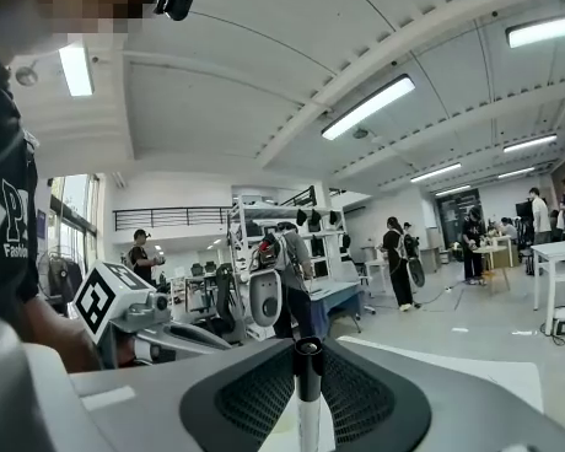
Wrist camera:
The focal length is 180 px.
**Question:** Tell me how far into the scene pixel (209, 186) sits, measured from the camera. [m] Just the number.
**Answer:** 8.53

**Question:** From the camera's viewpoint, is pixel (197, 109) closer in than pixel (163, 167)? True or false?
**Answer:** true

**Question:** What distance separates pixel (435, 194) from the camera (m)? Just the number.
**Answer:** 4.47

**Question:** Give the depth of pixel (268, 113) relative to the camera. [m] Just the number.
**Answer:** 2.24

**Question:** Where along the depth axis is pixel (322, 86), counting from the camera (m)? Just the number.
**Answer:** 1.82

